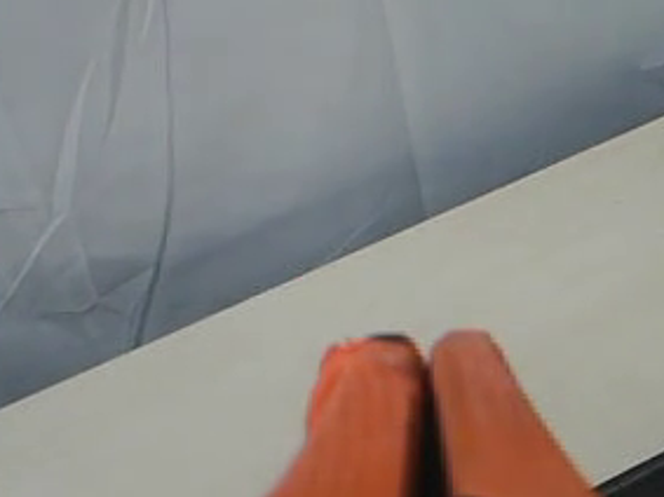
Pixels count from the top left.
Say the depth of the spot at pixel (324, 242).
Around 84.6 centimeters
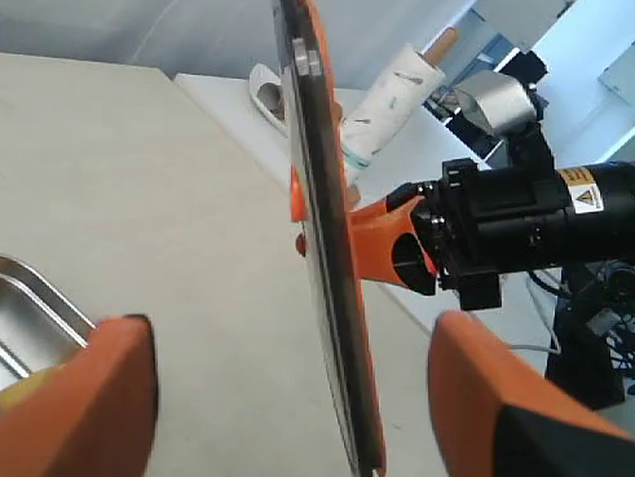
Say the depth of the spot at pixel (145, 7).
Around 95.5 centimeters
